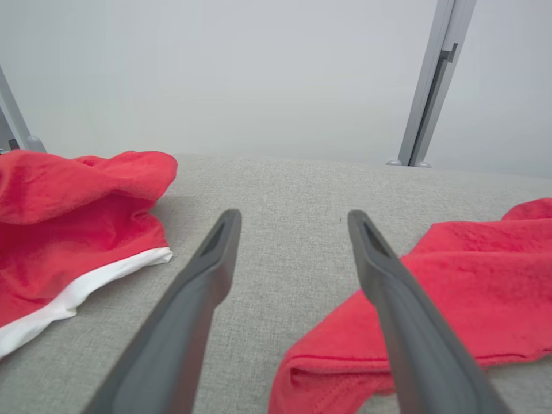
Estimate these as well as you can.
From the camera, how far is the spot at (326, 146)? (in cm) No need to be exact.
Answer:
68
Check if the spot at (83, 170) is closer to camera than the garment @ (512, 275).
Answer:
no
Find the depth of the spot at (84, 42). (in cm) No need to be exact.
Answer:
64
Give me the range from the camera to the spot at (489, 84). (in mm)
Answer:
536
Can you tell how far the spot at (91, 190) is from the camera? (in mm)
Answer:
204
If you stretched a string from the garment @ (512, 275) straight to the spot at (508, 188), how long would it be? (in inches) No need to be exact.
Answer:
9
